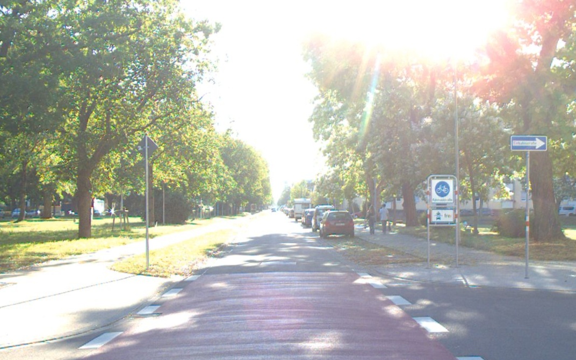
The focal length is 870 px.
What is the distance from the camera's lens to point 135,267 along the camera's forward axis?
21772 millimetres

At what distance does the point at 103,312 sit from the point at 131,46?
1578 centimetres

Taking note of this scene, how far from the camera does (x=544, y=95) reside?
2502 cm

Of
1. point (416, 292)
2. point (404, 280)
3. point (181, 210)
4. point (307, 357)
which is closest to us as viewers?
point (307, 357)

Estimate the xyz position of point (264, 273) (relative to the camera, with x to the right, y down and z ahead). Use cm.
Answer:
(-55, 211, 2065)

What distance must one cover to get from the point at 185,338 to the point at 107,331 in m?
1.63

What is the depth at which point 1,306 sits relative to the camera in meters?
13.8

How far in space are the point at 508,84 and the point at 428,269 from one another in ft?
24.9

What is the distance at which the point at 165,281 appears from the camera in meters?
19.3

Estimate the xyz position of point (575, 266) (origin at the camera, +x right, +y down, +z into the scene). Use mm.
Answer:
(6873, 1964, 20498)

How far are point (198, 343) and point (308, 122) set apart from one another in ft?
223

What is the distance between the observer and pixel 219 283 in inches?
721

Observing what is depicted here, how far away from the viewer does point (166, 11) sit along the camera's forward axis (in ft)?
89.6

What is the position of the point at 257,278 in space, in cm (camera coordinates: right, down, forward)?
(-67, 207, 1913)

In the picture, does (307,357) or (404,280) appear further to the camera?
(404,280)

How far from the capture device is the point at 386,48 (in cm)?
2754

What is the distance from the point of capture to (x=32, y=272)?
19.5 metres

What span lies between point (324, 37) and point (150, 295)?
11017 millimetres

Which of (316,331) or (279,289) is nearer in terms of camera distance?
(316,331)

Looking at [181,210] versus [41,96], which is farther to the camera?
[181,210]

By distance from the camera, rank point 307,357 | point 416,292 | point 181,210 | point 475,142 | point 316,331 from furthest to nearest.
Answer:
point 181,210
point 475,142
point 416,292
point 316,331
point 307,357

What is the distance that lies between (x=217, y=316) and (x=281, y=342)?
10.3 ft

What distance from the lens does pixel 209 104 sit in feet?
129
